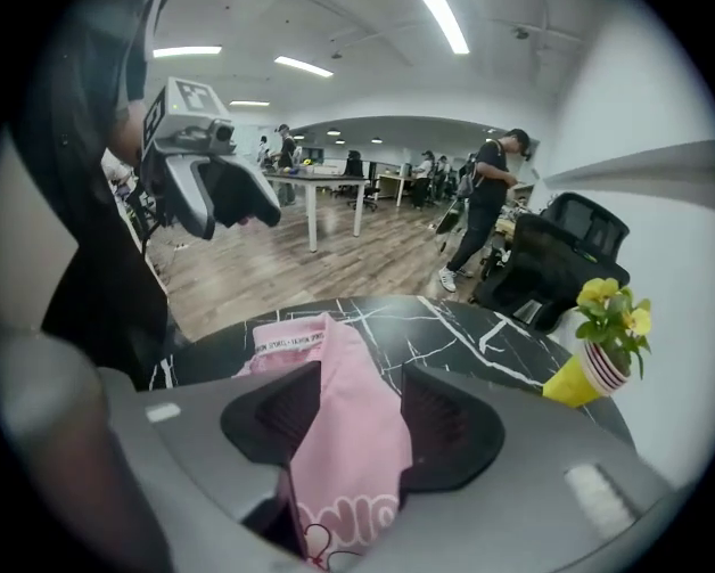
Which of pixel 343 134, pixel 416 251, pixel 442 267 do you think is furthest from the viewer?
pixel 343 134

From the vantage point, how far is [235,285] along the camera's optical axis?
1.292m

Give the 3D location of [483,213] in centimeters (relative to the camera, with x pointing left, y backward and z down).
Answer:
(-103.2, -114.9, -59.4)

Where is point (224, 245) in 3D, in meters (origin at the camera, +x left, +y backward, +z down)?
(1.636, -1.793, -0.491)

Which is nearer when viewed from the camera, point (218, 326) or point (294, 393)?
point (294, 393)

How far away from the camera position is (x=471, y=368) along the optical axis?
0.582 feet

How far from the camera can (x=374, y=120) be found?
325.2 cm

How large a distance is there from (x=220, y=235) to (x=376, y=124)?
4339 mm

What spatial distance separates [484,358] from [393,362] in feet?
0.418

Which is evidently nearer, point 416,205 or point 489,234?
point 489,234

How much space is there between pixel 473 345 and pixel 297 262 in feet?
5.381

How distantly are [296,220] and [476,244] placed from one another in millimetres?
2473

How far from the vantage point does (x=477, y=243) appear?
1.284 metres

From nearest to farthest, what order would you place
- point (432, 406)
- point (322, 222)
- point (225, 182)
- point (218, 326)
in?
point (432, 406) → point (225, 182) → point (218, 326) → point (322, 222)

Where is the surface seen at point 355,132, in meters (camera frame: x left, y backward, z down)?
(0.074, -3.592, -4.042)

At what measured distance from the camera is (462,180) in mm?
1201

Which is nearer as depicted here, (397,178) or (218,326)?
(218,326)

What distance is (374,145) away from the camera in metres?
3.739

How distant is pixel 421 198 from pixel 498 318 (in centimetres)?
453.6

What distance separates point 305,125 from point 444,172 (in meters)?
3.920

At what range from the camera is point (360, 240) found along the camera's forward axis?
7.055ft

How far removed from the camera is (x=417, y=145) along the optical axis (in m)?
3.370

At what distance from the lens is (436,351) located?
0.198 meters
